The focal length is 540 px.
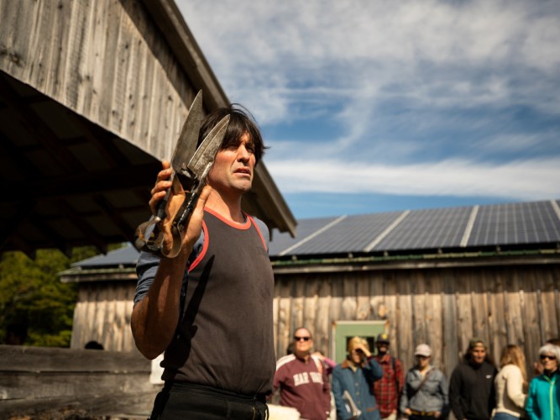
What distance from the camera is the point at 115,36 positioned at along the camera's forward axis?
19.5ft

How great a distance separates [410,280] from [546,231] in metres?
2.77

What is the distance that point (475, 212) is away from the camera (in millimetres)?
13911

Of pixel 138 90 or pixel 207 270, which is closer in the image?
pixel 207 270

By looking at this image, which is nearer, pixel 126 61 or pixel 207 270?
pixel 207 270

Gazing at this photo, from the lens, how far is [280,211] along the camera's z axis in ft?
27.6

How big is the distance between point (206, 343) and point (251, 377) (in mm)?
222

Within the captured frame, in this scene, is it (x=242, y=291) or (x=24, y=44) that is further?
(x=24, y=44)

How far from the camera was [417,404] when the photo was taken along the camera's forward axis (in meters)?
8.20

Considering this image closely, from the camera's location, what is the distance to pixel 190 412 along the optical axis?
1.83 m

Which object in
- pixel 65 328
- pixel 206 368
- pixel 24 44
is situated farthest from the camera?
pixel 65 328

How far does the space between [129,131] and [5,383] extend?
2.76 meters

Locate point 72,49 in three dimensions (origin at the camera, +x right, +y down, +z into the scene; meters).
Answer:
(-2.03, -1.56, 5.24)

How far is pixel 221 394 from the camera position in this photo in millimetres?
1890

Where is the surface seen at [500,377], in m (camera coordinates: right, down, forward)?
(3.14, 2.38, 7.67)

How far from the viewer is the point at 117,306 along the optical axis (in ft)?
40.9

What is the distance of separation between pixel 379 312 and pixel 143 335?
361 inches

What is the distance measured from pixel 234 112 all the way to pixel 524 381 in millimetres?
7133

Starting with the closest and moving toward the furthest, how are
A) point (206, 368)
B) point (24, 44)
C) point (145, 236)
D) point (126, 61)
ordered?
point (145, 236) → point (206, 368) → point (24, 44) → point (126, 61)

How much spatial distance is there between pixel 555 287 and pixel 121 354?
7.38 m

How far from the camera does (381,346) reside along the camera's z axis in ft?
28.9

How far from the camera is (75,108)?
5146 mm

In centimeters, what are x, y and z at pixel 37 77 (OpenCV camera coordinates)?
(-215, -117, 475)
